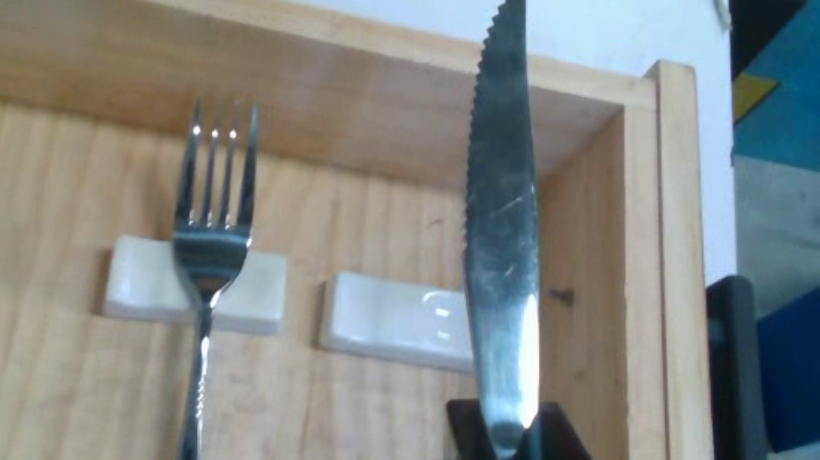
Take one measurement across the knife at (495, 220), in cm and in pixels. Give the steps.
Real size ≈ 1.3 cm
Edge pixels: (466, 220), (536, 220)
Size in the image = 536 − 466 = 70 px
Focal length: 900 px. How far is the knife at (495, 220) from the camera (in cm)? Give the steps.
Distance from the camera = focal length × real size ÷ size in the image = 900 × 1.3 ÷ 70 = 16.7 cm
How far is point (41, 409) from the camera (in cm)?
36.4
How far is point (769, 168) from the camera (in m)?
1.27
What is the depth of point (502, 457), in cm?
16.5
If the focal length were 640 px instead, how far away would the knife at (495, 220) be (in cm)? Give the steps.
Distance from the camera = focal length × real size ÷ size in the image = 640 × 1.3 ÷ 70 = 11.9 cm
